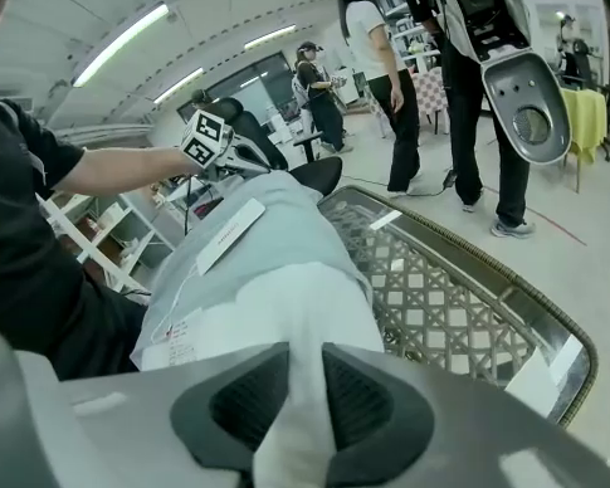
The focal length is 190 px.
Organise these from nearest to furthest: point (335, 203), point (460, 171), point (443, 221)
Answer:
point (335, 203) → point (460, 171) → point (443, 221)

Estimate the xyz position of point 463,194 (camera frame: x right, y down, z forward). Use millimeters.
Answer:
(1016, -327, 998)

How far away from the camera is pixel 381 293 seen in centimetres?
28.5

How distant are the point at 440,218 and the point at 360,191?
97.6 cm

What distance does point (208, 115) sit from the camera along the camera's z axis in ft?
1.04

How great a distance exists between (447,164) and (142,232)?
3626 millimetres

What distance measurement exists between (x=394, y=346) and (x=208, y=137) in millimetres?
464

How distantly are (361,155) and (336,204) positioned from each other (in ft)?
7.34

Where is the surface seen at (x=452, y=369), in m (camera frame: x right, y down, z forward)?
(0.176, 0.148, 0.167)

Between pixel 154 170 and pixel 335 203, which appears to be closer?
pixel 154 170

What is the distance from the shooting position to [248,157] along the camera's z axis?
0.42m

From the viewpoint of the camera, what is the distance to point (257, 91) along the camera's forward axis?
4.54 m

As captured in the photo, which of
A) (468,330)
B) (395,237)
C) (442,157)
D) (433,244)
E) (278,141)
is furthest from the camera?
(278,141)

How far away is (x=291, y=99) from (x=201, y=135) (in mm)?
6121

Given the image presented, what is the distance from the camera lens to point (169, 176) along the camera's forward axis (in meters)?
0.35

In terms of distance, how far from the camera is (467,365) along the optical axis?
160mm

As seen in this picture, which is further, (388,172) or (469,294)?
(388,172)

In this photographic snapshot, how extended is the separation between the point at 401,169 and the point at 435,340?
1.40 m

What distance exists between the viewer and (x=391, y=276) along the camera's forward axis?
0.30 metres

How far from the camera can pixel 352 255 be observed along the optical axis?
1.202ft

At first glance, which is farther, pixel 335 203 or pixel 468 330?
pixel 335 203

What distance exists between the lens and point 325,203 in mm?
529

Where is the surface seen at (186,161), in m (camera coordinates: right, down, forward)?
(-0.249, -0.176, 0.347)
